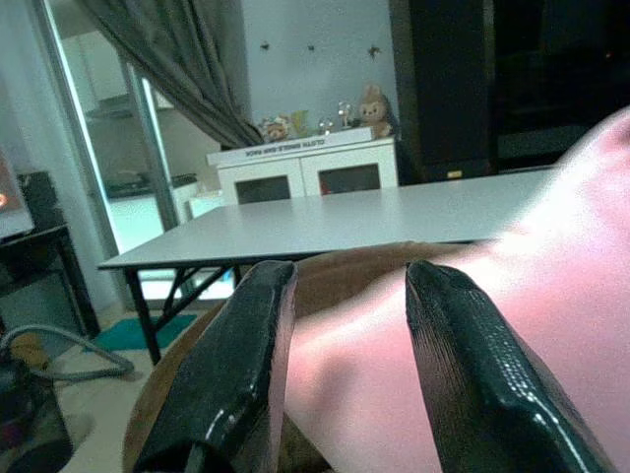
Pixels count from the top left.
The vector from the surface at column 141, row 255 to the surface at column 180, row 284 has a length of 128mm.
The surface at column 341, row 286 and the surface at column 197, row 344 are 715mm apart.
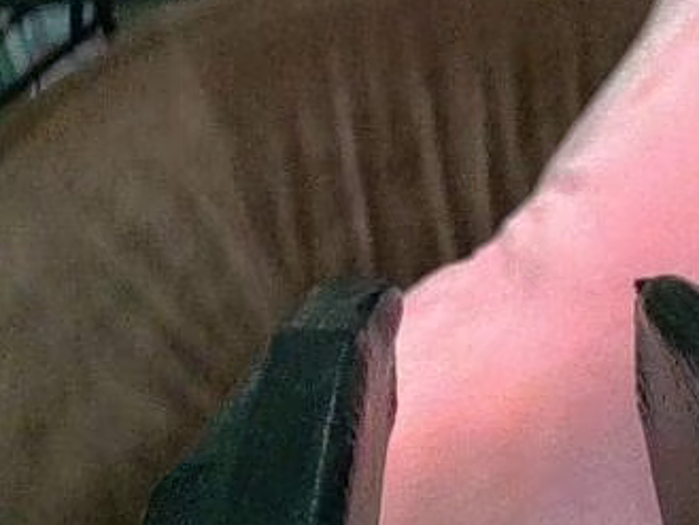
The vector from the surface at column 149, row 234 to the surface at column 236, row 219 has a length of 64mm.
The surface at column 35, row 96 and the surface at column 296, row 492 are 669mm apart.
